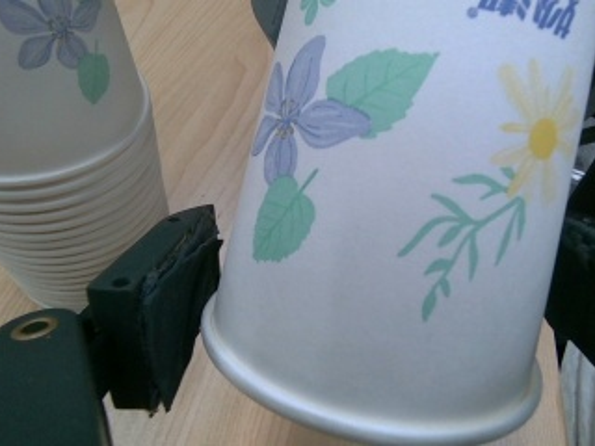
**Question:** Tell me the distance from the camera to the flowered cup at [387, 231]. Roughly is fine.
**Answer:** 5 cm.

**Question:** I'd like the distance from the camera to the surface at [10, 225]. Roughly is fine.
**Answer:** 14 cm.

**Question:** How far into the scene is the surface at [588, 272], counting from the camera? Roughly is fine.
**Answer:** 7 cm.

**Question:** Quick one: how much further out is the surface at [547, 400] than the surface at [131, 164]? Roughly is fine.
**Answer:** 5 cm.

